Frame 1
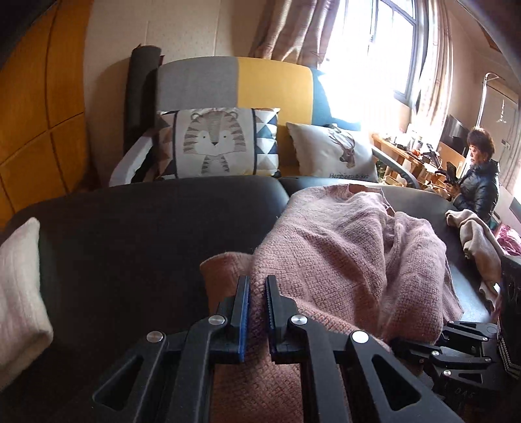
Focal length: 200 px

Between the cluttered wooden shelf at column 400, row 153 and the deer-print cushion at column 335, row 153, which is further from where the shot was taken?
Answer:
My answer is the cluttered wooden shelf.
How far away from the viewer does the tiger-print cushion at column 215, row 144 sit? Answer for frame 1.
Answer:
Maybe 0.733 metres.
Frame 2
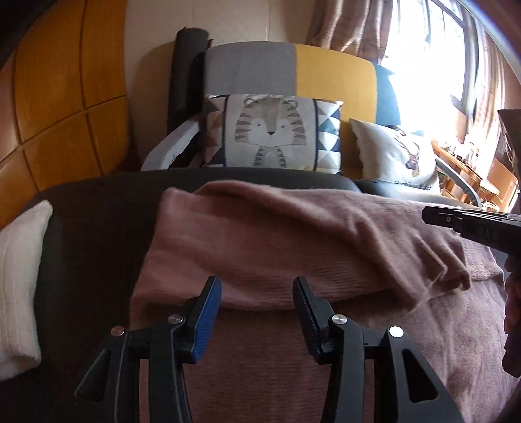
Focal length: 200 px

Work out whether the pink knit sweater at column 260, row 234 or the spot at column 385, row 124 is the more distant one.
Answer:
The spot at column 385, row 124.
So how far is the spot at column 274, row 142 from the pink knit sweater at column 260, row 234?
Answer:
About 0.550 metres, straight-line.
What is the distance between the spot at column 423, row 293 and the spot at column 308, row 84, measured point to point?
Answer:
My estimate is 0.815 metres.
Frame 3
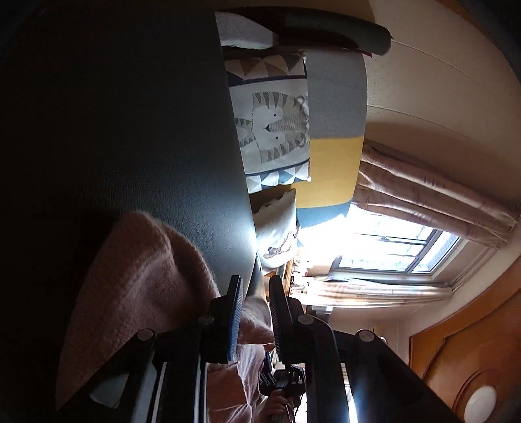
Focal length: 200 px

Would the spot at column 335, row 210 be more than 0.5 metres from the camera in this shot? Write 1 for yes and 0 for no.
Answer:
1
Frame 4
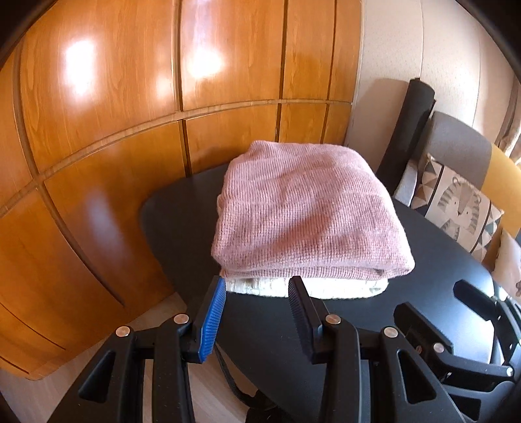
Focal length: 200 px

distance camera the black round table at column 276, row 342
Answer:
About 0.201 metres.
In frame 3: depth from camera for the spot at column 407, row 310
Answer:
The spot at column 407, row 310 sits about 2.427 metres away.
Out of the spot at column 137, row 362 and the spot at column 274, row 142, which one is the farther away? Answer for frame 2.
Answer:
That would be the spot at column 274, row 142.
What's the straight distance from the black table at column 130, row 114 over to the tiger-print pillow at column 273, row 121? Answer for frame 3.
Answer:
Around 0.557 metres.
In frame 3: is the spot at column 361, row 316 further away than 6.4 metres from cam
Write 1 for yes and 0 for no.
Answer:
0
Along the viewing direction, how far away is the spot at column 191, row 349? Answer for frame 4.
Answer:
That's 0.062 metres.
